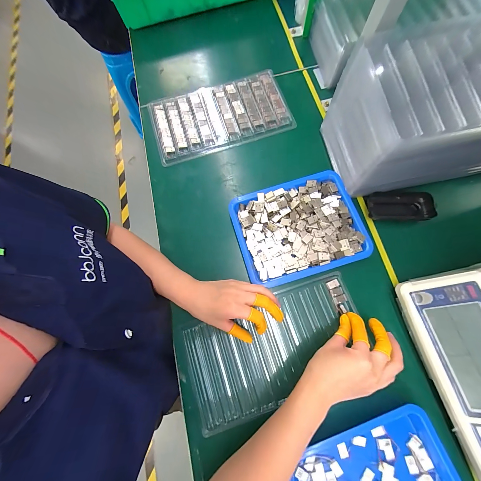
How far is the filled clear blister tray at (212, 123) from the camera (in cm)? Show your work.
Edges: (155, 136), (283, 98)
Physical size ≈ 29.3 cm
Size in pixels = √((283 - 155)² + (136 - 98)²) = 134 px
Focal length ≈ 210 px
Distance = focal length · physical size / size in pixels = 210 · 29.3 / 134 = 45.9 cm
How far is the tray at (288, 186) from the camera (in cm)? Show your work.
Edges: (239, 247), (357, 210)
Physical size ≈ 22.4 cm
Size in pixels = √((357 - 239)² + (247 - 210)²) = 124 px
Distance = focal length · physical size / size in pixels = 210 · 22.4 / 124 = 37.9 cm
